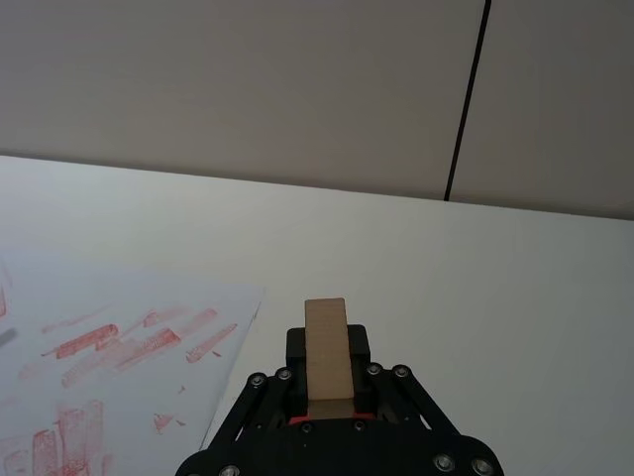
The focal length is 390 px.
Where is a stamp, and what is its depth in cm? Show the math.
Location: (326, 342)
Edge pixels: (306, 359), (350, 357)
Span in the image = √((350 − 306)² + (359 − 357)²) = 44 px
Actual span ≈ 1.7 cm
Depth = focal length × actual span ÷ span in the image = 390 × 1.7 ÷ 44 = 15.1 cm
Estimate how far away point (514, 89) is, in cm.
30.0
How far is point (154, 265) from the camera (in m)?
0.34
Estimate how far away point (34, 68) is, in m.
0.40
